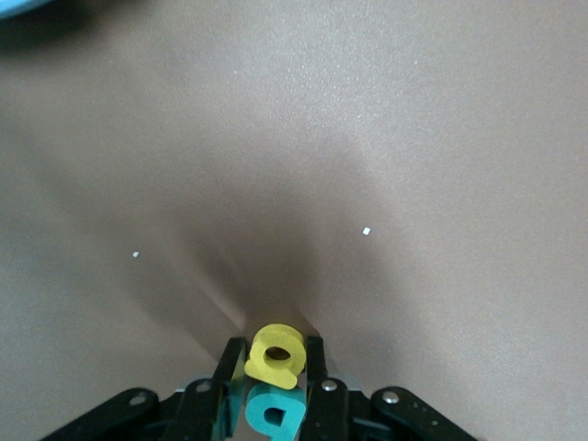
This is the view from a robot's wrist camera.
Not the pixel distance, the real one: how far is the surface at 544,23 from the surface at 243,221? [centimetres] Return JSON.
=> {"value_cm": 13.3}
How far is the surface at 116,268 from where the picture was taken? [centimetres] Return JSON.
=> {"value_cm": 14.9}
How far away does the surface at 243,221 sit from the point where this was shot? [centimetres] Return JSON.
=> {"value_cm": 14.5}
Please report the distance between the lens and the surface at 152,311. [centimetres] Return JSON.
=> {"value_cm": 15.3}
Work out how far the surface at 58,193 is from the camera's viewpoint. [centimetres] Return JSON.
=> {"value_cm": 14.3}
How far does the camera sit from the surface at 544,23? [centimetres] Return JSON.
=> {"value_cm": 12.8}
Work out how far the surface at 279,297 is from the surface at 87,79. [centimetres] Return JSON.
=> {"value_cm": 11.3}
